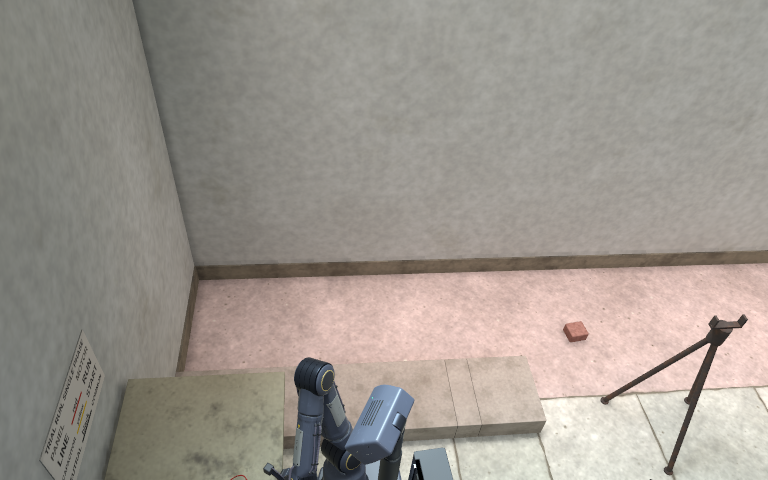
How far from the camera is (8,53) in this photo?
1.429 m

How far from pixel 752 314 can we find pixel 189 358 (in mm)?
3447

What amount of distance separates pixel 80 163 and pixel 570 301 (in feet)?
9.508

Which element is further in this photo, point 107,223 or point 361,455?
point 107,223

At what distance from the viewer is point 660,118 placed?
3.134 m

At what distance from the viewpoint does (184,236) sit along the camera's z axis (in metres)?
3.315

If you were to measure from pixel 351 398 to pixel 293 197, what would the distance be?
1127 millimetres

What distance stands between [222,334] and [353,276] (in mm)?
877

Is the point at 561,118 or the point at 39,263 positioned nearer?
the point at 39,263

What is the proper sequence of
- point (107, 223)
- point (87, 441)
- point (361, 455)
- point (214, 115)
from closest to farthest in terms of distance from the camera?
point (361, 455) → point (87, 441) → point (107, 223) → point (214, 115)

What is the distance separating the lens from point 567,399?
3.211m

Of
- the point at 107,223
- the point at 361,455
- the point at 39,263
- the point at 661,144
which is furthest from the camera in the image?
the point at 661,144

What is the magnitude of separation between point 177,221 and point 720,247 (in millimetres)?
3444

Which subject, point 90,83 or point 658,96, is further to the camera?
point 658,96

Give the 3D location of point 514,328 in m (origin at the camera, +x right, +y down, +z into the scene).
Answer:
(0.782, 0.530, 3.534)

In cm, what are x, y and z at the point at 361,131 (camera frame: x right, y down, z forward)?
(-11.5, -55.3, 300.4)

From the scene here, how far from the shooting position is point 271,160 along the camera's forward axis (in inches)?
121.06

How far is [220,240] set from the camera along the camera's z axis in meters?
3.439

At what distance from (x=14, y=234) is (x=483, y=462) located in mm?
2324

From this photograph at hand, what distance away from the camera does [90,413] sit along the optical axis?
73.90 inches

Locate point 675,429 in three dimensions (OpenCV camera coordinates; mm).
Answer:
(1545, 1004, 3124)

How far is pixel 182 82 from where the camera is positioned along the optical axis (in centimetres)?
271.7

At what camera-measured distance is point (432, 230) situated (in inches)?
139.94
